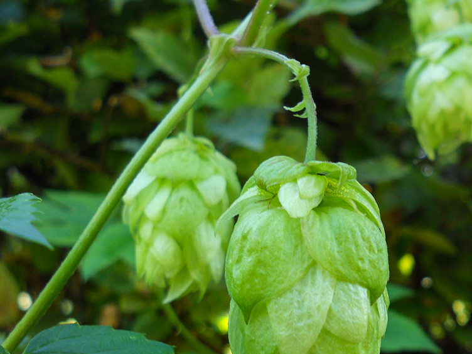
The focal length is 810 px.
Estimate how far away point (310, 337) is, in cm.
10.0
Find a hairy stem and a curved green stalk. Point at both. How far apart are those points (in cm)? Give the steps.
Hairy stem: pixel (115, 199), depth: about 12.1 cm
Curved green stalk: pixel (304, 88), depth: about 11.4 cm
Difference in the image plane: about 3.2 cm
Depth difference = 12.1 - 11.4 = 0.7 cm
Distance = sqrt(difference in the image plane^2 + depth difference^2) = sqrt(3.2^2 + 0.7^2) = 3.3 cm
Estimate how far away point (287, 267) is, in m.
0.102
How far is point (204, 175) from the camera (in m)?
0.132
